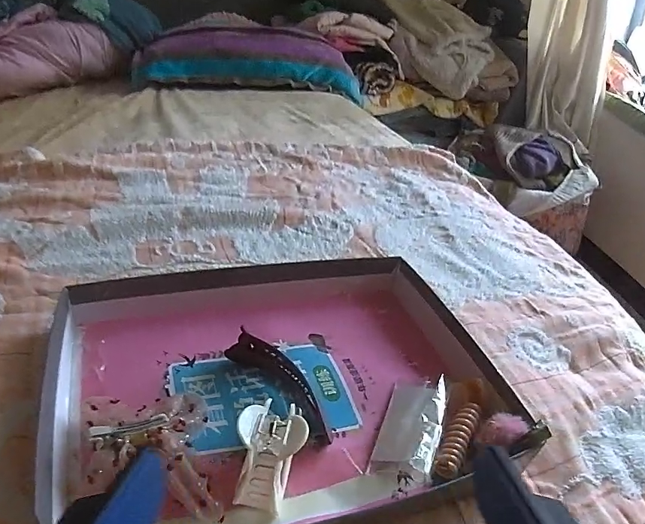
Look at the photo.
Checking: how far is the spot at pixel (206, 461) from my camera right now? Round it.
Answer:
About 0.26 meters
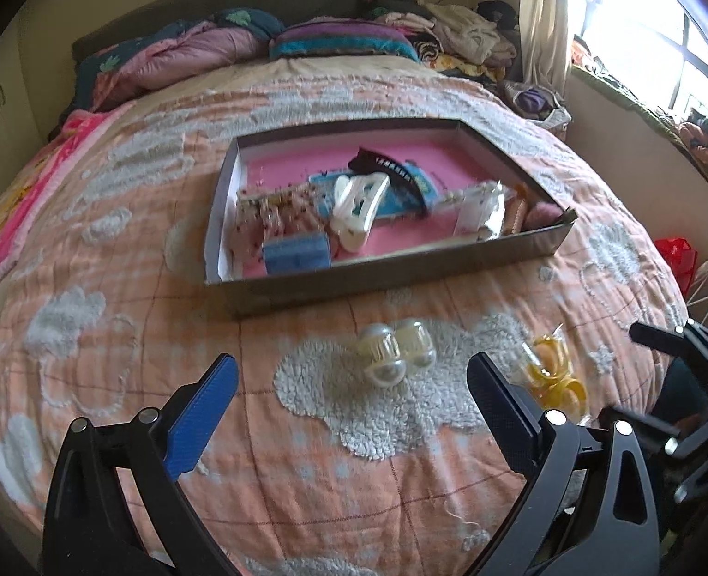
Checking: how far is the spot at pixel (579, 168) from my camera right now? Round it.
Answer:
About 0.36 meters
